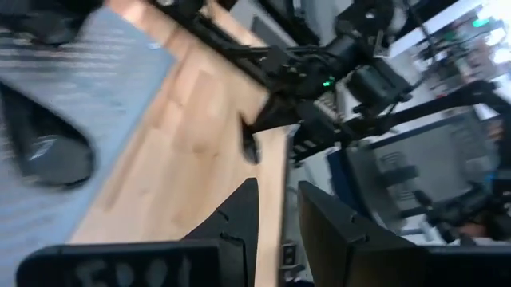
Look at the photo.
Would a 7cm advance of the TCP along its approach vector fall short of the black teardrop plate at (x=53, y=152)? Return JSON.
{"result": true}
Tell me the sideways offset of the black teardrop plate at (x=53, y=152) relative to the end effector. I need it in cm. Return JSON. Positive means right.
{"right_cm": -17.4}
